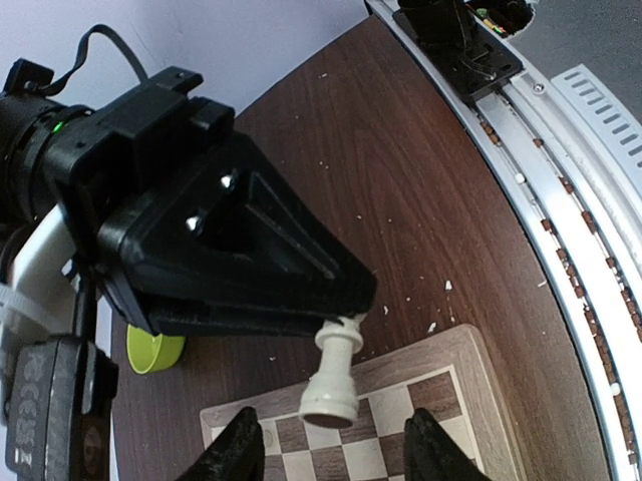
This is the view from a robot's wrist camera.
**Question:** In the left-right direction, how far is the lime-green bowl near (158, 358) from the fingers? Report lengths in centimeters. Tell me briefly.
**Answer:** Around 20.6 centimetres to the left.

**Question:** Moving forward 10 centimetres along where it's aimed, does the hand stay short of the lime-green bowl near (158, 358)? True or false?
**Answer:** True.

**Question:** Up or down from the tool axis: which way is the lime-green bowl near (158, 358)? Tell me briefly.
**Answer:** Shift down.

